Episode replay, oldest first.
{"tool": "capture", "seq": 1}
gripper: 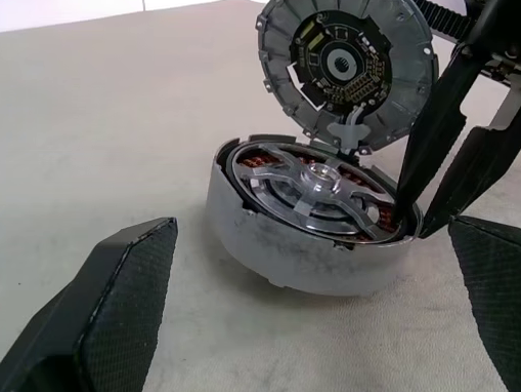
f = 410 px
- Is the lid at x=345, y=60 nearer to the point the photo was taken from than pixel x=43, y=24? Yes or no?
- yes
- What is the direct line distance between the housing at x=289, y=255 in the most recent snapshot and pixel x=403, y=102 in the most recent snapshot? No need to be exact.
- 0.08m
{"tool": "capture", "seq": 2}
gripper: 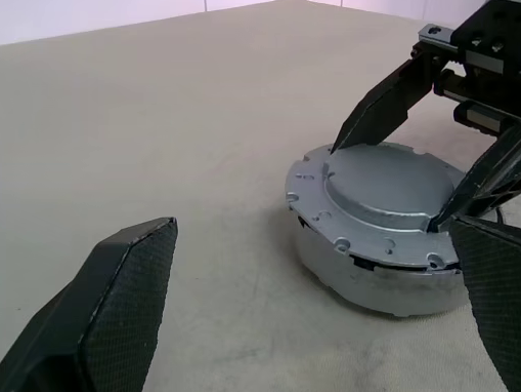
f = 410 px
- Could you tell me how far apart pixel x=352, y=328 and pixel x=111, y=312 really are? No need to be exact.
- 0.11m
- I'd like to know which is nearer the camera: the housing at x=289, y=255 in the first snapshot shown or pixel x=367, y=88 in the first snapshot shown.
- the housing at x=289, y=255 in the first snapshot shown
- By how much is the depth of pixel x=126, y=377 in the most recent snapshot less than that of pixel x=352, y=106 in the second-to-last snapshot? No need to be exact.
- 0.10m
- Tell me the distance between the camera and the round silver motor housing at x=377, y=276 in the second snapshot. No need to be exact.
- 0.14m
